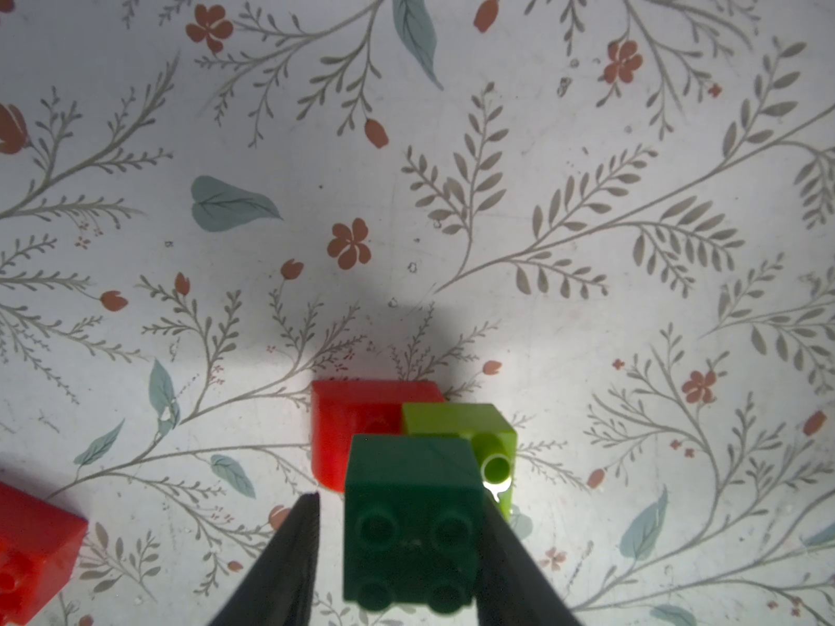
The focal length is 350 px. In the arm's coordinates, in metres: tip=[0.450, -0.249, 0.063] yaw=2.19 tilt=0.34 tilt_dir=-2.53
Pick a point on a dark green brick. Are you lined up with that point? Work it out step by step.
Dark green brick: at (410, 521)
Where the gripper would land: (390, 510)
Error right in the image ~ 0.004 m
Error up in the image ~ 0.008 m (measured in the arm's xy plane; from this camera angle, the point appears below the landing spot)
Image right, in the arm's axes = (cos(yaw), sin(yaw)) = (cos(2.19), sin(2.19)) = (-0.580, 0.814)
Image up, in the arm's axes = (-sin(yaw), cos(yaw)) = (-0.814, -0.580)
Move = error right * image right + error up * image up = 0.004 * (-0.580, 0.814) + 0.008 * (-0.814, -0.580) = (-0.009, -0.001) m
New position = tip + move = (0.450, -0.249) + (-0.009, -0.001) = (0.441, -0.250) m
Distance to move = sqrt((-0.009)**2 + (-0.001)**2) = 0.009 m
Lined up (within 0.02 m)? 0.009 < 0.02, so yes
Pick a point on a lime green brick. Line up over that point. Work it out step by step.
Lime green brick: at (454, 420)
Where the gripper would land: (390, 510)
Error right in the image ~ 0.019 m
Error up in the image ~ 0.018 m
Image right, in the arm's axes = (cos(yaw), sin(yaw)) = (cos(2.19), sin(2.19)) = (-0.580, 0.814)
Image up, in the arm's axes = (-sin(yaw), cos(yaw)) = (-0.814, -0.580)
Move = error right * image right + error up * image up = 0.019 * (-0.580, 0.814) + 0.018 * (-0.814, -0.580) = (-0.026, 0.005) m
New position = tip + move = (0.450, -0.249) + (-0.026, 0.005) = (0.424, -0.244) m
Distance to move = sqrt((-0.026)**2 + 0.005**2) = 0.026 m
Already lined up (within 0.02 m)? 0.026 >= 0.02, so no
